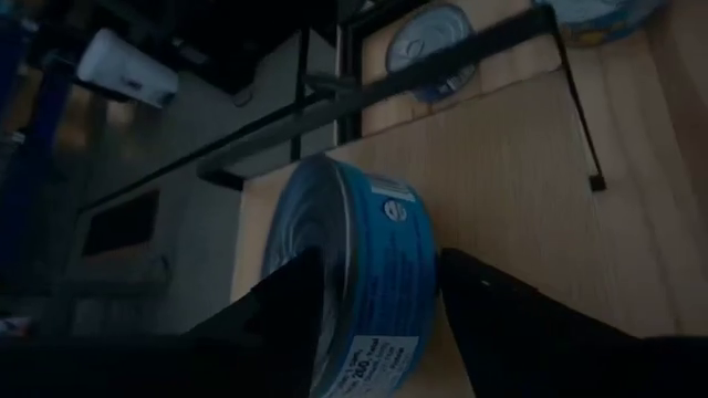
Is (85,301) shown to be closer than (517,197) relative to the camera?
No

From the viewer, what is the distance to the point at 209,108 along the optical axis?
225.2cm

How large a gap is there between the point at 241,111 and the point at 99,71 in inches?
47.55

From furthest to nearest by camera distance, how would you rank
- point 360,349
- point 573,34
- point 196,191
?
point 196,191 → point 573,34 → point 360,349

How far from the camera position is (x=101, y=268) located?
99.37 inches

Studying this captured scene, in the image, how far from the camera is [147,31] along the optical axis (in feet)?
7.850

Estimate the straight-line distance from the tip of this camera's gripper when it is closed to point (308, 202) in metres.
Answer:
0.037

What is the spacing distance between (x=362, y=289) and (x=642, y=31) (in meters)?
0.270

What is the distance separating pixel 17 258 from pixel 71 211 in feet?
1.662

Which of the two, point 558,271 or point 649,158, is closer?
point 558,271

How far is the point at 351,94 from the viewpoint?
0.503ft

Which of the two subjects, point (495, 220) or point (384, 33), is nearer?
point (495, 220)

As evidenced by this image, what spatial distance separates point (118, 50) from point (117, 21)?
0.234 metres

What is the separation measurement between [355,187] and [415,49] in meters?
0.242

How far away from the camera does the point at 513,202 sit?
13.0 centimetres

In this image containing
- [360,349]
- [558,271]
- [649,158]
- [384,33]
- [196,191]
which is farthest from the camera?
[196,191]

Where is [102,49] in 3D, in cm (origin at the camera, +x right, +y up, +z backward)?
(-164.9, 99.4, -230.3)

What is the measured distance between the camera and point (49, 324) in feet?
6.534

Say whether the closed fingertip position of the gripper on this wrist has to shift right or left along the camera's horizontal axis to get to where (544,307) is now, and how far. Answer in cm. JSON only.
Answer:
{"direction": "right", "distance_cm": 2.6}

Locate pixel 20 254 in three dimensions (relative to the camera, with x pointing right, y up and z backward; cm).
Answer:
(-270.6, -42.5, -285.9)

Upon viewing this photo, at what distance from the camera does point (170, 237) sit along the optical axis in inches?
81.46

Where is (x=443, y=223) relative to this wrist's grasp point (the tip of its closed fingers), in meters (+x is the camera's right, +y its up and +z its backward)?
(0.025, 0.010, -0.036)

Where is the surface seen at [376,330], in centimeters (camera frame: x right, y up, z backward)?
(0.6, -3.5, -9.7)

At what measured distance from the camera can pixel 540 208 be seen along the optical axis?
0.404 feet

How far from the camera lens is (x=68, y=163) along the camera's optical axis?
314.8 centimetres

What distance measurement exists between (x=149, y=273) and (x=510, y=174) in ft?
7.889

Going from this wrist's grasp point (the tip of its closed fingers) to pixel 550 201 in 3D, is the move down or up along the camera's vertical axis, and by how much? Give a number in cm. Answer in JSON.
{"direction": "up", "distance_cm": 1.9}
